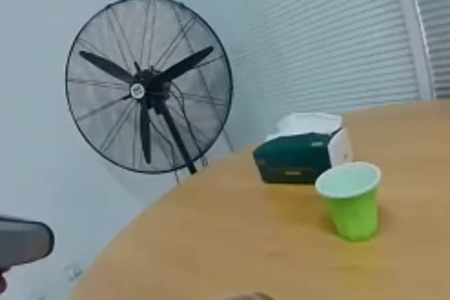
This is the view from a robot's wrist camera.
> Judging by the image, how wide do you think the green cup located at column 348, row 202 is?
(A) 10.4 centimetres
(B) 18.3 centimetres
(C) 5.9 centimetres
C
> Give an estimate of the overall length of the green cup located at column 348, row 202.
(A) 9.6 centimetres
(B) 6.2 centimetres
A
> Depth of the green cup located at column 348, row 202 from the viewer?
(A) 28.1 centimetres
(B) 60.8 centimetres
A
